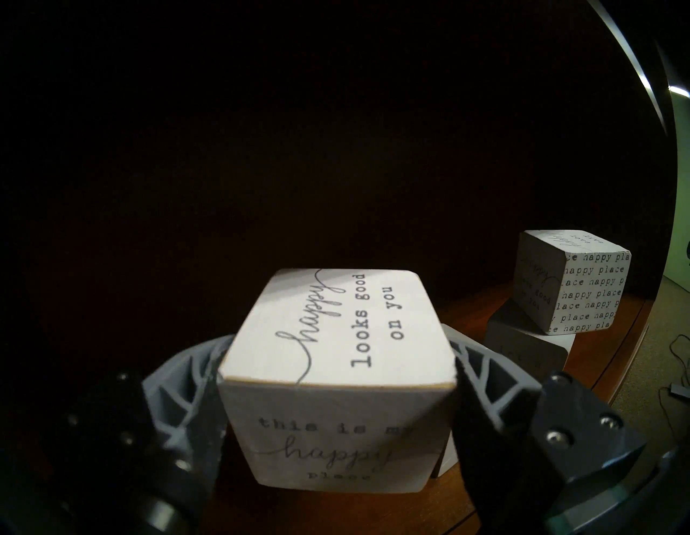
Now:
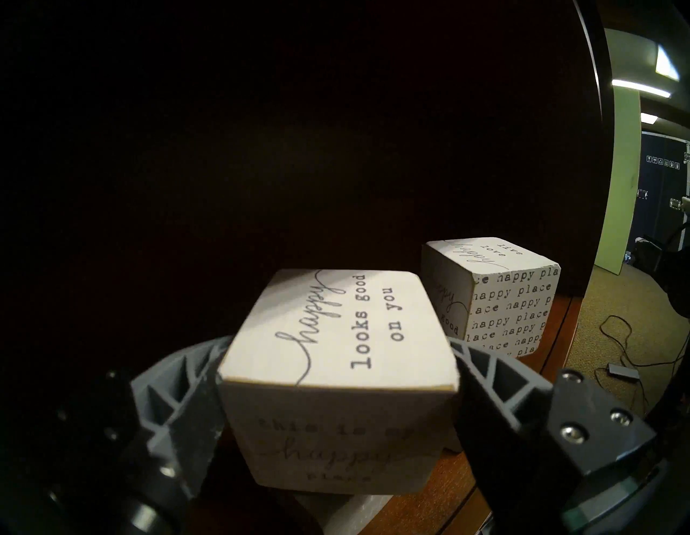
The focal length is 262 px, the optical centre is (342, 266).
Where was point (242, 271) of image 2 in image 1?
[356, 252]
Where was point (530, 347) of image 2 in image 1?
[606, 322]
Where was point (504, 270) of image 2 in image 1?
[589, 252]
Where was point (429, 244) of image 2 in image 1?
[527, 232]
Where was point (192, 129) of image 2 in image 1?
[329, 135]
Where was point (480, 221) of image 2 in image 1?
[566, 221]
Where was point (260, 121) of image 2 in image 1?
[379, 128]
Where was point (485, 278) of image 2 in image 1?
[575, 256]
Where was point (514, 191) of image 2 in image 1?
[598, 193]
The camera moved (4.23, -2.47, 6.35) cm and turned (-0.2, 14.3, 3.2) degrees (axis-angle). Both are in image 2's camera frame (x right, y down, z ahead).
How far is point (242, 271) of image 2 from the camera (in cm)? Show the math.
Match in image 1: (356, 252)
Lens distortion: small
Without the rotation = (356, 252) rotated by (0.2, -14.3, -3.2) degrees = (289, 252)
Disparity in x = 289 - 242 = 47 px
Pixels from centre = 289 - 342 = -53 px
Depth = (focal length * move right - pixels from centre * move ahead) / disparity = (262 * 4.23 - (-53) * 6.35) / 47 = (1108.26 - (-336.55)) / 47 = 1444.81 / 47 = 30.7 cm
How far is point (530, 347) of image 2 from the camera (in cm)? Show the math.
Match in image 1: (606, 322)
Lens distortion: too large to triangulate
Depth: about 18.9 cm
